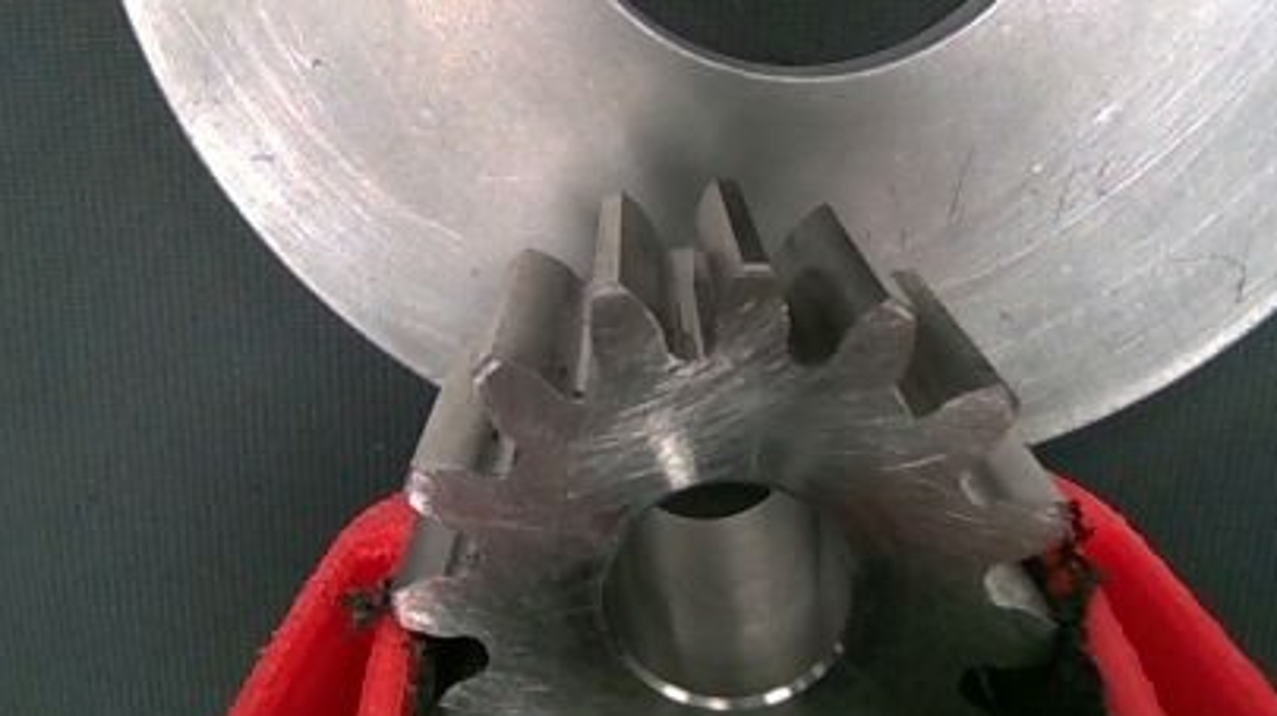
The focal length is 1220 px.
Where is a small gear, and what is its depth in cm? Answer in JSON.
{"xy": [701, 430], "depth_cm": 7.1}
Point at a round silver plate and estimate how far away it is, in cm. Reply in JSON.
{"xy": [1247, 14], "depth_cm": 11.5}
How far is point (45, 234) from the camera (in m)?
0.135
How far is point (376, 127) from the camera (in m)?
0.122
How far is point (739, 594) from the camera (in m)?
0.081
